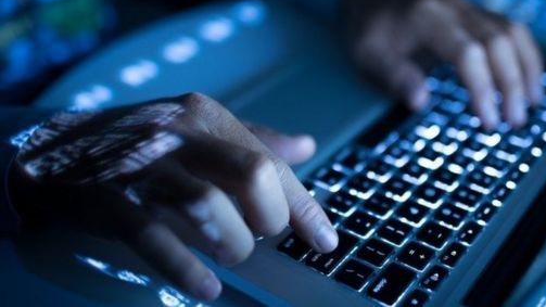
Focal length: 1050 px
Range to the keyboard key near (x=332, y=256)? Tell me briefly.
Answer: From the viewpoint of this photo, the keyboard key near (x=332, y=256) is 45.4 centimetres away.
